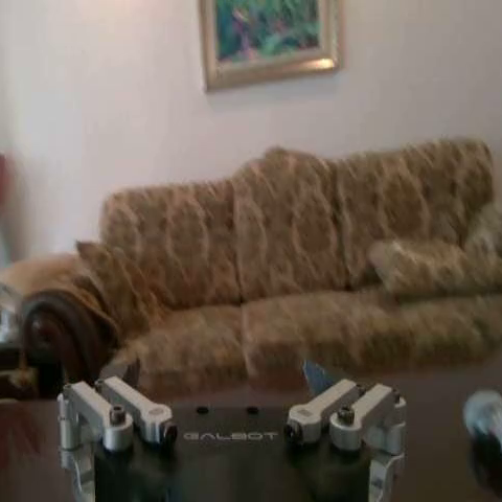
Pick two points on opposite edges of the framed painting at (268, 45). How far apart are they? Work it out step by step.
Physical size ≈ 79.4 cm
Opposite edges: (203, 45), (338, 45)
Size in the image = 338 - 203 = 135 px
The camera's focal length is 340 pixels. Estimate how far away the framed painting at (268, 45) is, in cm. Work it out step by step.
Depth = focal length * physical size / size in the image = 340 * 79.4 / 135 = 200.0 cm
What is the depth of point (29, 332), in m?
1.302
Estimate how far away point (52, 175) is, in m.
2.192
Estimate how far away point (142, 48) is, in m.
2.093
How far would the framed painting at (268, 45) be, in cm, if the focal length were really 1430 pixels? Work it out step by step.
Depth = focal length * physical size / size in the image = 1430 * 79.4 / 135 = 841.1 cm
